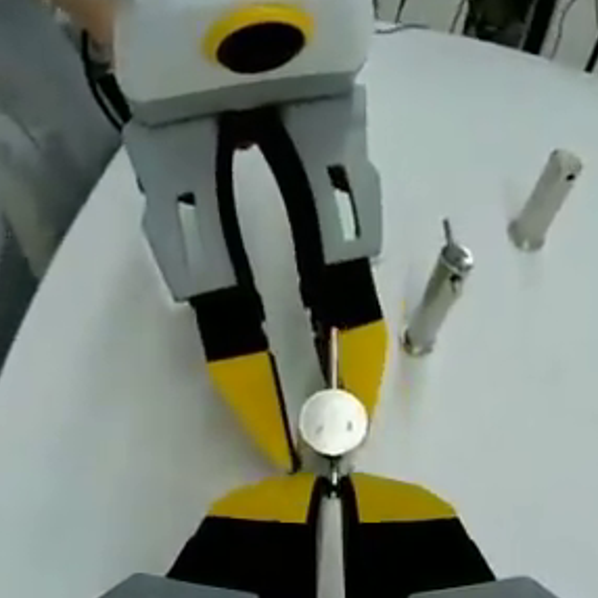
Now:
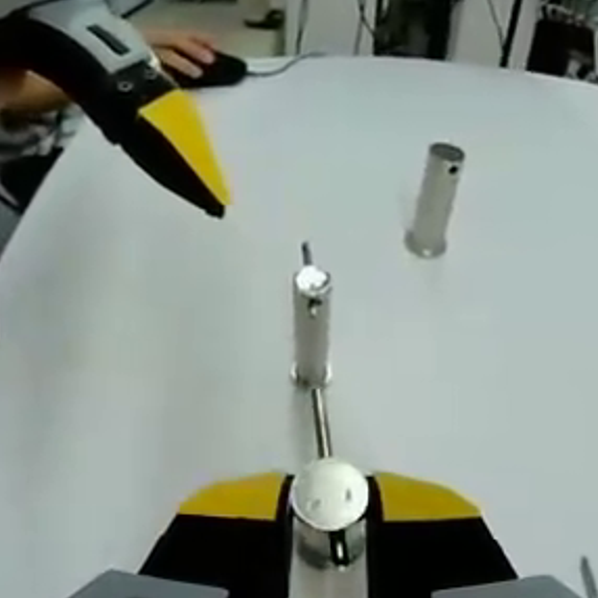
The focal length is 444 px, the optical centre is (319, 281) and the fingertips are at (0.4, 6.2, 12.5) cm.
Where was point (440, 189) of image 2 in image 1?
[554, 191]
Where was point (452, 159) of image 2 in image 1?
[571, 168]
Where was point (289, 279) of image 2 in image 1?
[433, 250]
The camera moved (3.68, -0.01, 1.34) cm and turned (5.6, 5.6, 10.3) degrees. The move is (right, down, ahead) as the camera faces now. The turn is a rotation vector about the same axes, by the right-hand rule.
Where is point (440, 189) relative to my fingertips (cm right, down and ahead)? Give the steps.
Match in image 1: (554, 191)
Lens distortion: too large to triangulate
Estimated depth ≈ 21.9 cm
Right of the camera ≈ 6.2 cm
Down from the camera ≈ -4.7 cm
Offset = (right, down, depth) − fingertips = (6.2, -4.7, 21.9) − (0.4, 6.2, 12.5) = (5.8, -10.9, 9.4) cm
Would closing now pinch that exact spot? no
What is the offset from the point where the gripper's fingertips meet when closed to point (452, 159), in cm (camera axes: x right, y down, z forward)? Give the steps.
Match in image 1: (571, 168)
Lens distortion: too large to triangulate
Estimated depth ≈ 20.8 cm
Right of the camera ≈ 6.6 cm
Down from the camera ≈ -6.0 cm
Offset = (right, down, depth) − fingertips = (6.6, -6.0, 20.8) − (0.4, 6.2, 12.5) = (6.2, -12.2, 8.3) cm
Would closing now pinch that exact spot? no
